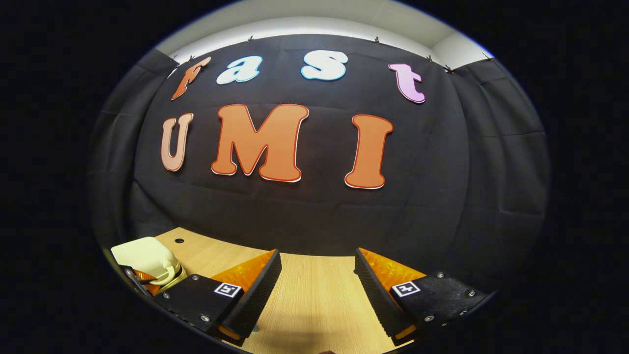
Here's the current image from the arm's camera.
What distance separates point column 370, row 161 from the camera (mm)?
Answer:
529
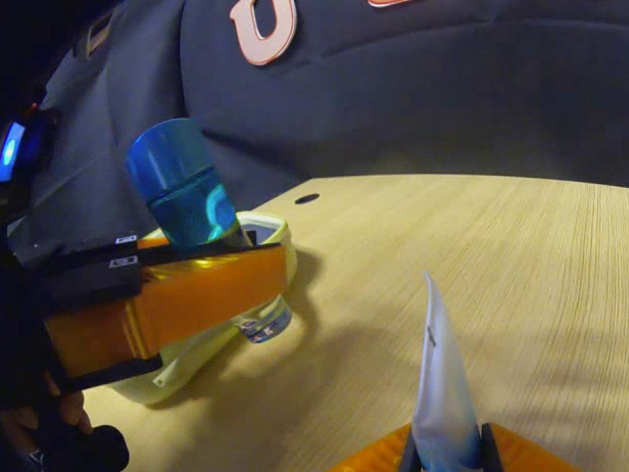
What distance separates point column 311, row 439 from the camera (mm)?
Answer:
185
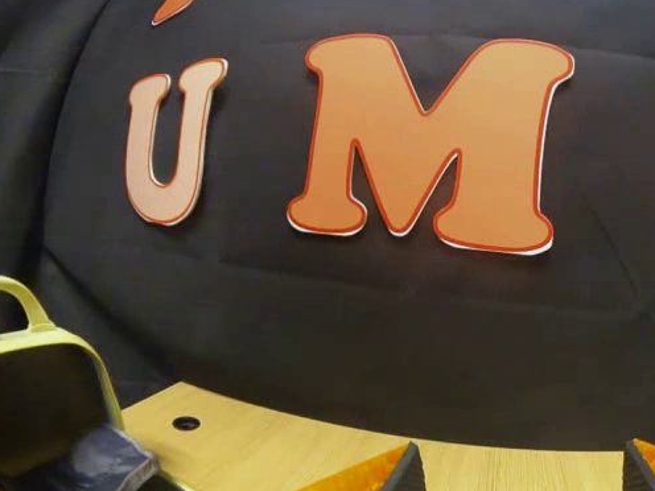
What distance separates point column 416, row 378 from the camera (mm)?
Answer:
573
